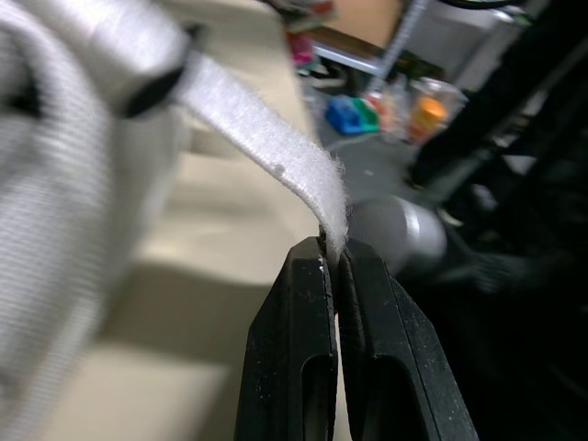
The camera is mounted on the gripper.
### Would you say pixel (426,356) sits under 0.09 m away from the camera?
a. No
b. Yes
b.

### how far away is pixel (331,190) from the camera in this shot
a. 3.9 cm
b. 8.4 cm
b.

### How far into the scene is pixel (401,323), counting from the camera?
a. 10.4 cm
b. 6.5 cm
b.

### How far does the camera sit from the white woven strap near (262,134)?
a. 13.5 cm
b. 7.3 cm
b.

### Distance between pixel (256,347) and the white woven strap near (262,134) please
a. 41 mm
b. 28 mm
a.

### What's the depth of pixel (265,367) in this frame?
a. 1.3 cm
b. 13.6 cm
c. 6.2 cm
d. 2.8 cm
c.

